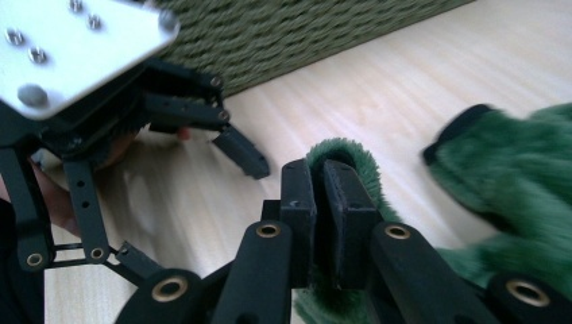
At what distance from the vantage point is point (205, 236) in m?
0.188

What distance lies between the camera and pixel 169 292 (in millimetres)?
55

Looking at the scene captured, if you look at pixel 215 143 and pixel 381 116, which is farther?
pixel 381 116

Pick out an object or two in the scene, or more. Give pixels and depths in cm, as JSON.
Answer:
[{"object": "toy", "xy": [526, 182], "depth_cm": 13.6}]

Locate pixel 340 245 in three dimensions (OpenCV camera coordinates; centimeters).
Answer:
(1.4, 2.1, 7.5)

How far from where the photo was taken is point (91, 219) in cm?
13.8

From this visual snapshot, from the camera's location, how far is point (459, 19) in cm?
29.8

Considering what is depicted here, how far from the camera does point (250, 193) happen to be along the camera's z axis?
203 millimetres

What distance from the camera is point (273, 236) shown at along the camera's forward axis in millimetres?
67

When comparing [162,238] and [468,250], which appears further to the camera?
[162,238]

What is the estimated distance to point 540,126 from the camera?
0.496 ft

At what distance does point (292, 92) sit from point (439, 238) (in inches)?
6.34

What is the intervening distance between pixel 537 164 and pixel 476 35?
0.646 ft

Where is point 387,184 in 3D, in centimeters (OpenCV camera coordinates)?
(6.9, 1.5, 19.6)

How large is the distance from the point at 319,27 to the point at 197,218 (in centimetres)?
18.5

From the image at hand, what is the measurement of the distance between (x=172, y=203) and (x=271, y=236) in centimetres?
15.9

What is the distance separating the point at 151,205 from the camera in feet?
0.678

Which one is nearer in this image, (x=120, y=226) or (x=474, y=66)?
(x=120, y=226)
